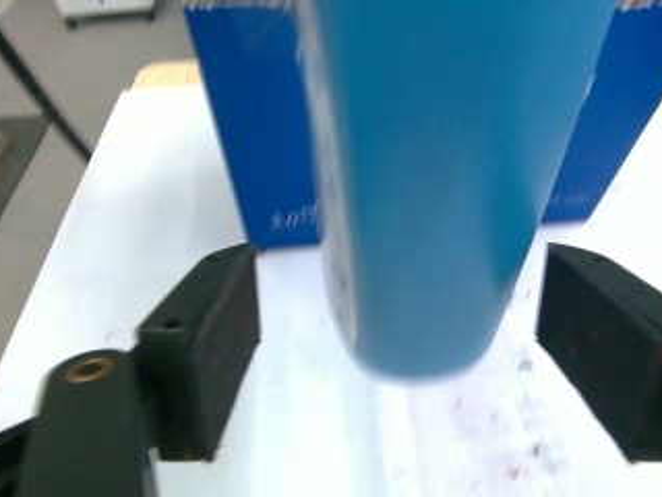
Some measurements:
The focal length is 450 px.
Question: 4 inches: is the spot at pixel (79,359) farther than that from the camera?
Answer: nope

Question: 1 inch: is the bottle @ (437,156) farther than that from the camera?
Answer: yep

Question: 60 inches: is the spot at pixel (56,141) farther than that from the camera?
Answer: nope

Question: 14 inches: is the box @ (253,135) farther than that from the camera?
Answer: nope

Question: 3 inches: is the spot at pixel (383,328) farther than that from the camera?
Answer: yep

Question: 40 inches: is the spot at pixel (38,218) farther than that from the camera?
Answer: nope

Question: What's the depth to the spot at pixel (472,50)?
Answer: Close to 2.6 inches.

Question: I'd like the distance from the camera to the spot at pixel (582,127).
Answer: Close to 9.7 inches.

